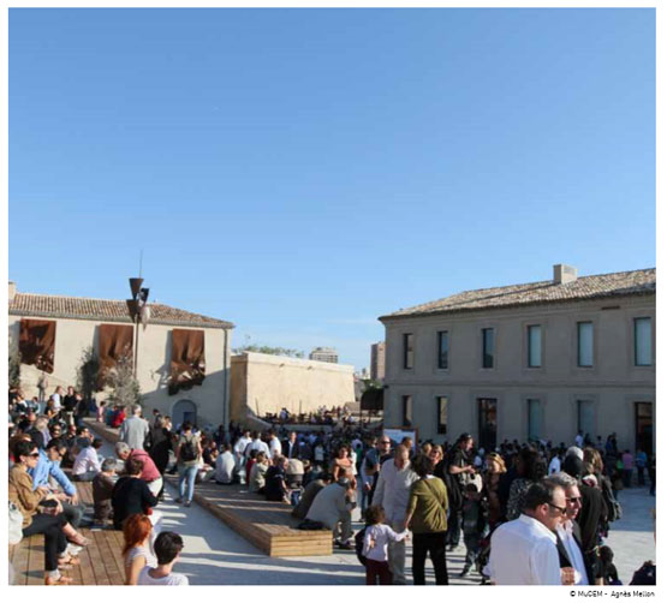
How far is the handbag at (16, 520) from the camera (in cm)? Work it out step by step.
Opposite edges: (12, 502), (12, 545)
True size: about 38.4 cm
Size in the image = 545 - 502 = 43 px
Focal length: about 700 px
Distance from the camera = focal length * true size / size in the image = 700 * 38.4 / 43 = 625.1 cm
